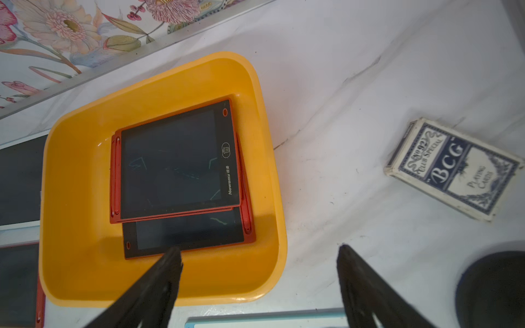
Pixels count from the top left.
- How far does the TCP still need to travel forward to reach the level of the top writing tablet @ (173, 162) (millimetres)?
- 175 millimetres
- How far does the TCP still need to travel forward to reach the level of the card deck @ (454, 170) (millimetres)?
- 97 millimetres
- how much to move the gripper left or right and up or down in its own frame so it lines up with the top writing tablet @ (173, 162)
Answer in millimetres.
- left 124 millimetres, down 38 millimetres
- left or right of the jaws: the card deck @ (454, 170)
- right
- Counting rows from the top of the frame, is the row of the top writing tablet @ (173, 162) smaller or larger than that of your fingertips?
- smaller
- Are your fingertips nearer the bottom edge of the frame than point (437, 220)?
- yes
